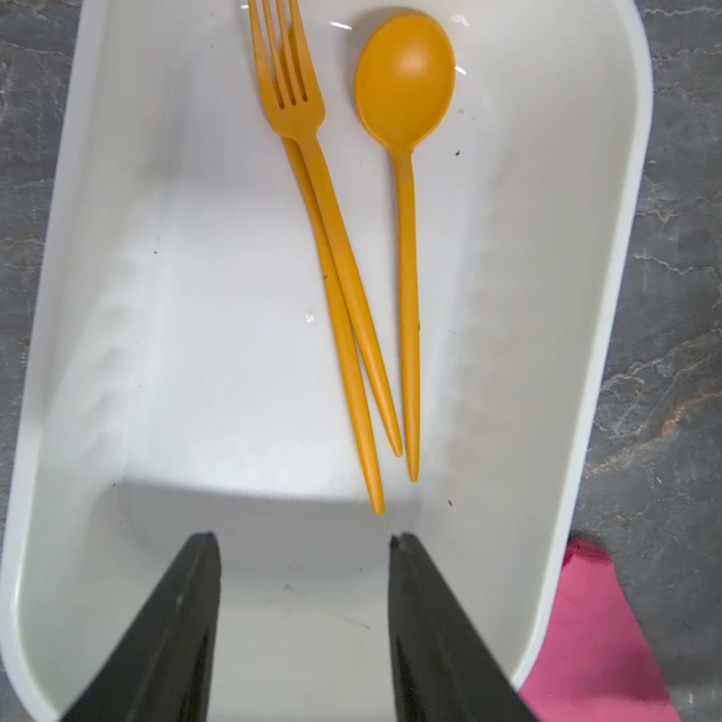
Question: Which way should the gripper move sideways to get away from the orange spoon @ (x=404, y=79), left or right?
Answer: left

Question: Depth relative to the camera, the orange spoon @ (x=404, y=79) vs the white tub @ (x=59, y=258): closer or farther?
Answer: farther

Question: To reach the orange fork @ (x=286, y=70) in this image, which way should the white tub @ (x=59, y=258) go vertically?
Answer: up

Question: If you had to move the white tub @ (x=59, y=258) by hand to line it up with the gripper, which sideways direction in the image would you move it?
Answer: right

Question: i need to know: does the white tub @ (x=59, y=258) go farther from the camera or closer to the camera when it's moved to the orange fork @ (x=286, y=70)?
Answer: farther

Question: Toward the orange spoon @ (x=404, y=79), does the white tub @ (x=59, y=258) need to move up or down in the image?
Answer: up

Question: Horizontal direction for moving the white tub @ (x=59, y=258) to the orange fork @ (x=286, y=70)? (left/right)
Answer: right

